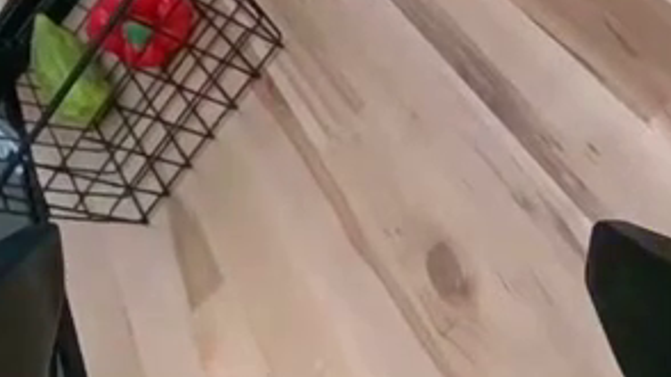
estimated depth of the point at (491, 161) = 0.360 meters
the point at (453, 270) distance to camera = 0.357 meters
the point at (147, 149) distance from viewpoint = 0.525 meters
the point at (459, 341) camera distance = 0.346 meters
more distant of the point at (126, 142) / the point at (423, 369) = the point at (126, 142)
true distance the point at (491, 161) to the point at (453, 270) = 0.055 meters
